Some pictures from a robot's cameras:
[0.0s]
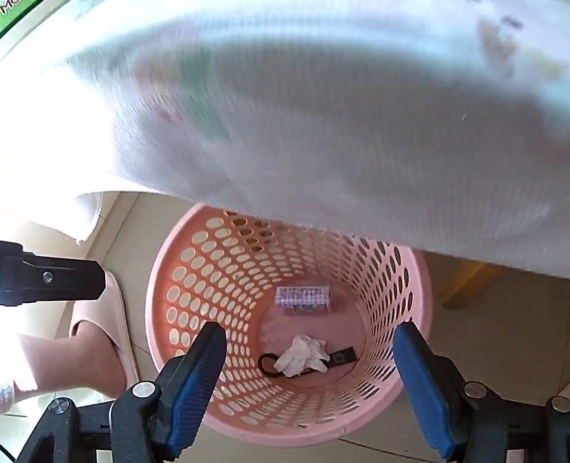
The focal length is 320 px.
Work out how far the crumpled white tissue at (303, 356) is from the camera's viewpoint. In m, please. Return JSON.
{"result_m": 0.406}
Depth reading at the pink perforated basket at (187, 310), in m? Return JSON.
{"result_m": 0.309}
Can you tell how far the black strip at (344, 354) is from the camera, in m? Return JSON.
{"result_m": 0.404}
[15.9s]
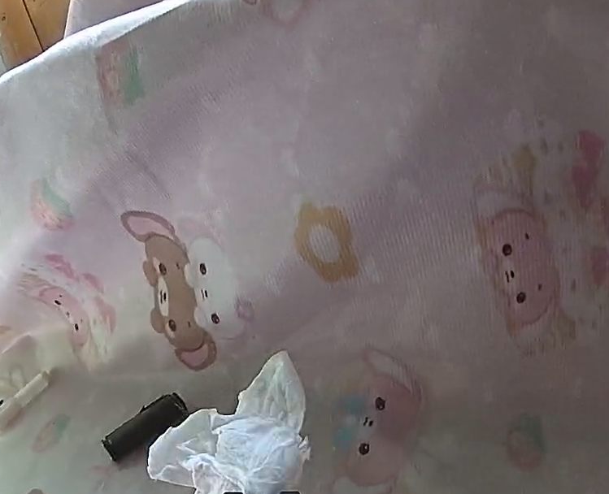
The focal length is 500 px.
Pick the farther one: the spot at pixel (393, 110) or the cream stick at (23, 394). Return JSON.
{"result": "cream stick at (23, 394)"}
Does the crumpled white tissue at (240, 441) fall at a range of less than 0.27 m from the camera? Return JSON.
{"result": true}
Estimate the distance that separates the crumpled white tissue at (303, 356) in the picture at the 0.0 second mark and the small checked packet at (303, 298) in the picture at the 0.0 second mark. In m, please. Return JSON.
{"result_m": 0.081}
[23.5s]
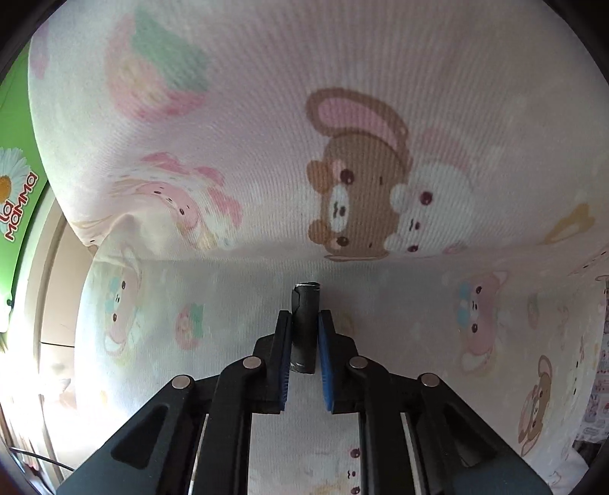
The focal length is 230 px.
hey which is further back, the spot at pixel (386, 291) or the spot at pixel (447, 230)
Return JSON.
{"result": "spot at pixel (386, 291)"}
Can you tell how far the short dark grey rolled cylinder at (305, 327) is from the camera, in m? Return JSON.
{"result_m": 0.117}
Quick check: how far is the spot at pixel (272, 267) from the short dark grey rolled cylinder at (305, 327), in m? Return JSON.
{"result_m": 0.041}
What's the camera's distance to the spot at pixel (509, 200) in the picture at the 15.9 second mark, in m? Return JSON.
{"result_m": 0.169}
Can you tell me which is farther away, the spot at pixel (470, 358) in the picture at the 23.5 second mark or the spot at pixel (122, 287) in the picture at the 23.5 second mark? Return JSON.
{"result": "spot at pixel (122, 287) in the picture at the 23.5 second mark"}
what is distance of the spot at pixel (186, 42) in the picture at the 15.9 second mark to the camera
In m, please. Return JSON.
{"result_m": 0.178}
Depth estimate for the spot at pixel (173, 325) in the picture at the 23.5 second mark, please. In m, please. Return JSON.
{"result_m": 0.134}
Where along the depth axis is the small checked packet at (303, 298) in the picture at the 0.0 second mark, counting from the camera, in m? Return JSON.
{"result_m": 0.420}
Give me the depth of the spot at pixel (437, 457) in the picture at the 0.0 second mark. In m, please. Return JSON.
{"result_m": 0.313}
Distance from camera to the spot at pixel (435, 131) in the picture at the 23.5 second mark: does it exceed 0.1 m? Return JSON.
{"result": false}
